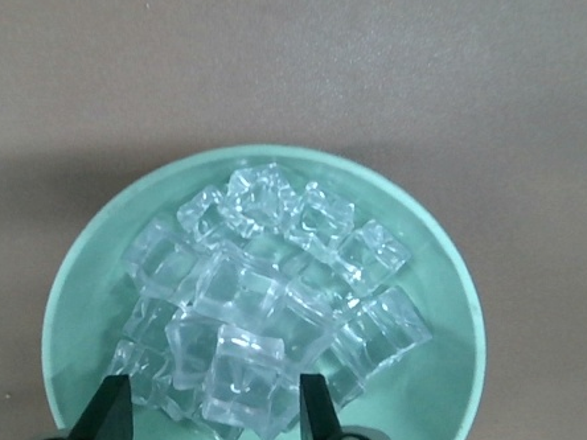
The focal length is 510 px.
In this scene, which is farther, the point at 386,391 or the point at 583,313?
the point at 583,313

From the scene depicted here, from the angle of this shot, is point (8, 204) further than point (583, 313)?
No

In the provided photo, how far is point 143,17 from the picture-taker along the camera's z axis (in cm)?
18.4

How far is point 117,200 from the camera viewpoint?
0.14m

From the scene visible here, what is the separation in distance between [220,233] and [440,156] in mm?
90

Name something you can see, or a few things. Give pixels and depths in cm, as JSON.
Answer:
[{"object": "ice", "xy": [265, 297], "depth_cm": 17.6}, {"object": "bowl", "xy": [73, 291], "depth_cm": 15.5}]

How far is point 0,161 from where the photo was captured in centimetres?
19.0

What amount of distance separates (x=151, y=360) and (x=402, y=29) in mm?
150

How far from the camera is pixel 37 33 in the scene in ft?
0.60

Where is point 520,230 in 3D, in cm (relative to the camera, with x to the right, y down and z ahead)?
(8.8, 0.4, 20.7)

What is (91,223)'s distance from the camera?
0.15m

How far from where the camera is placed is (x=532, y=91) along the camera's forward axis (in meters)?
0.20

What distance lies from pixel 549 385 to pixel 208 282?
15.0 cm

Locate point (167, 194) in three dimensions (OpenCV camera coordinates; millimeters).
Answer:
(-39, -8, 156)

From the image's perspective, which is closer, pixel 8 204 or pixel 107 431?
pixel 107 431

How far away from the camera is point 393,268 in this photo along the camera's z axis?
17.6cm

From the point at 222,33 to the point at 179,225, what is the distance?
0.245ft

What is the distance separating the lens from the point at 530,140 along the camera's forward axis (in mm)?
201
